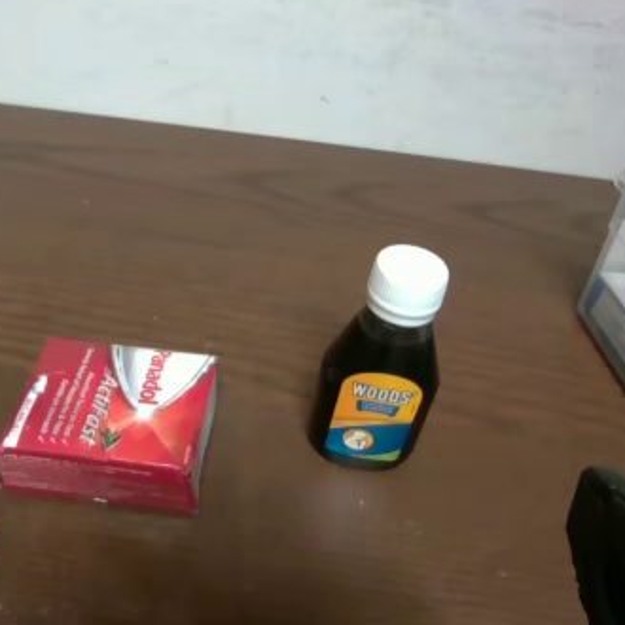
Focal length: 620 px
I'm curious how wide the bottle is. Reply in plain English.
Something like 0.046 meters.
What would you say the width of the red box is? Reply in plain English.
That'd be about 0.083 meters.
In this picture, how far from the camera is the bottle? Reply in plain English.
Approximately 0.262 meters.
